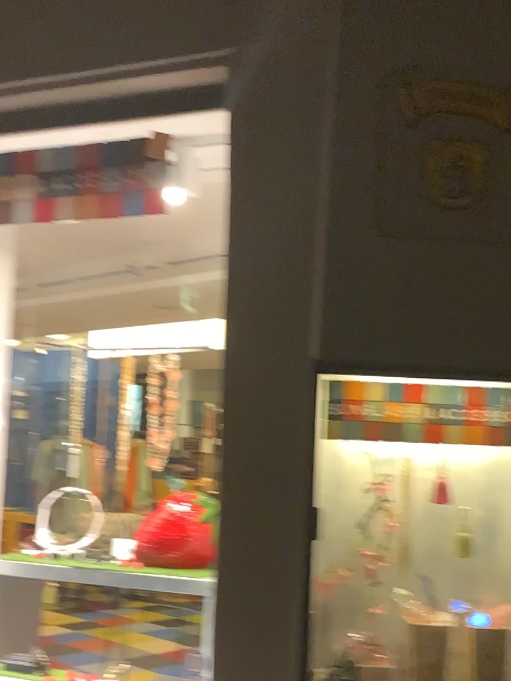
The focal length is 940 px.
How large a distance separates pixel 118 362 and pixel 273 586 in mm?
1613

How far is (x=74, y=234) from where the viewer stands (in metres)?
4.00

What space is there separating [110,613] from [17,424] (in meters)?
1.09

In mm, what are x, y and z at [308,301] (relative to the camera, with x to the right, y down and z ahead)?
(165, -124, 2944)

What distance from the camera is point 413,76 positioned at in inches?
114

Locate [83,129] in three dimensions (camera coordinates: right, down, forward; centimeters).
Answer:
(-65, -81, 369)

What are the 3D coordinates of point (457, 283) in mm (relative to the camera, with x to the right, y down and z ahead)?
(609, -173, 2806)

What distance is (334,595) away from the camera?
2810mm

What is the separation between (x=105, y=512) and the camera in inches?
169

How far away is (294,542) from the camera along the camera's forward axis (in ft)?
9.35

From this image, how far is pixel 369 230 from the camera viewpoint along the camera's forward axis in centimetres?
283

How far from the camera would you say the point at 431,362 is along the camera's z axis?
2770 mm

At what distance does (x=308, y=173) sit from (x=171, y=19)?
0.79 m

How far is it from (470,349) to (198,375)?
151 centimetres

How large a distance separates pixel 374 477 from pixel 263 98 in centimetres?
129

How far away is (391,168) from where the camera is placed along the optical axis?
287 centimetres

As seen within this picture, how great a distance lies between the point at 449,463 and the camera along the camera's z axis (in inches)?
112
